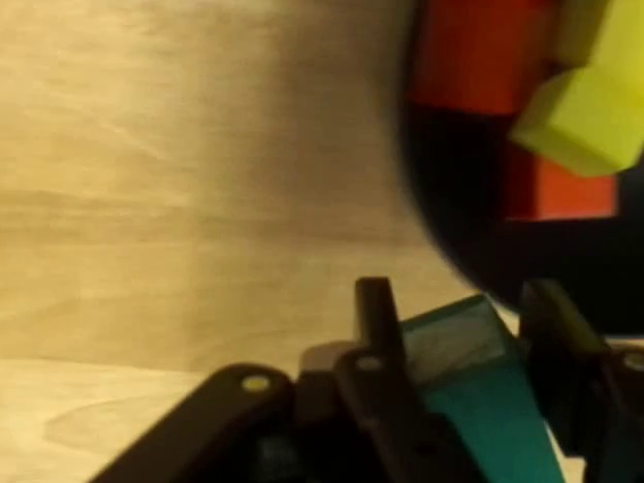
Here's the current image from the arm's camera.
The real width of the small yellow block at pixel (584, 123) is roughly 1.4 in.
